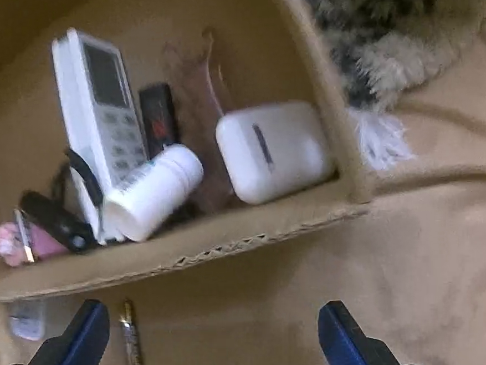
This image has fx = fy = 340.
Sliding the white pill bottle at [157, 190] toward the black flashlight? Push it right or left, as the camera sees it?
left
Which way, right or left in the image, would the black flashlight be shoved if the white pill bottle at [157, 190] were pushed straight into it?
left
